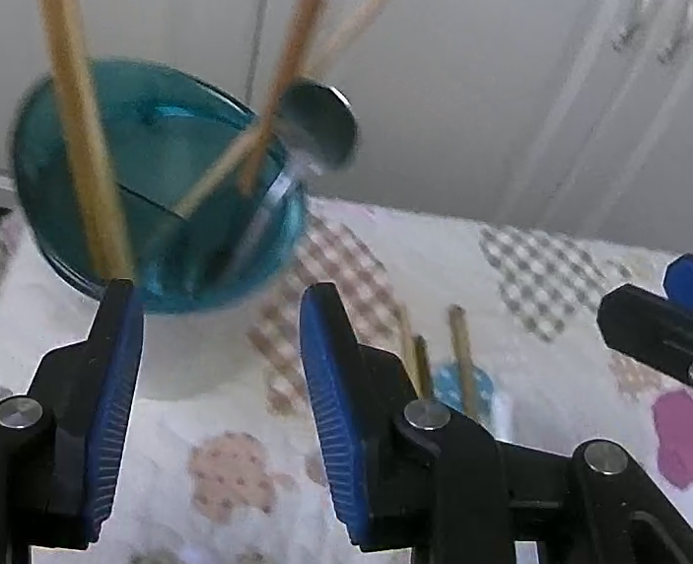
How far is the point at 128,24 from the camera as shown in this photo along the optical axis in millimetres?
590

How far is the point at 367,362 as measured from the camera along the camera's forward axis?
0.331 ft

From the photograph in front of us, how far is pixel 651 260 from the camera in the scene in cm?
46.3

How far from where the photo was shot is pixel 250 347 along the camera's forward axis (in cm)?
34.4

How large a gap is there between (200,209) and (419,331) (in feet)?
0.533

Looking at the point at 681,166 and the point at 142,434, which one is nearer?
the point at 142,434

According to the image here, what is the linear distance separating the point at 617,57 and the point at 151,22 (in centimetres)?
54.7

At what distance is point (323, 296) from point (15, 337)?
259 mm

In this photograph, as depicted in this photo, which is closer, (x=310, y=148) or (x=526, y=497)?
(x=526, y=497)

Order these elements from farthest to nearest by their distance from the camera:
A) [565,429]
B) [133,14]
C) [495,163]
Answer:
[495,163] > [133,14] > [565,429]

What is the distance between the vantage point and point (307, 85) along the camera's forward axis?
23.1 centimetres

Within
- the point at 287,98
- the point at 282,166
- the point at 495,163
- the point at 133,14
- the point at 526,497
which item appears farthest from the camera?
the point at 495,163

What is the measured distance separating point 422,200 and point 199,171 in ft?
1.907

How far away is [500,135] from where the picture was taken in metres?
0.740

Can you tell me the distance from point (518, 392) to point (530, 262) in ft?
0.340

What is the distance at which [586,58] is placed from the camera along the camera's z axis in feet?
2.110

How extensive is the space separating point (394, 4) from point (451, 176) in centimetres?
27.4

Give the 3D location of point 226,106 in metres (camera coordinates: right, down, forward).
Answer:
(-0.056, -0.082, 0.274)

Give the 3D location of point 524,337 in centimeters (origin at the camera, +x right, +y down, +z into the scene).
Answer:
(11.9, 4.0, 39.3)

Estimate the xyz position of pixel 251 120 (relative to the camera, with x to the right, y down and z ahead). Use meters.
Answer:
(-0.044, -0.075, 0.274)

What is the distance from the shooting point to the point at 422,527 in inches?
3.00

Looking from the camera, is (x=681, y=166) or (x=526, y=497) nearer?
(x=526, y=497)

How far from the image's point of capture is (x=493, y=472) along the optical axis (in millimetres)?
78
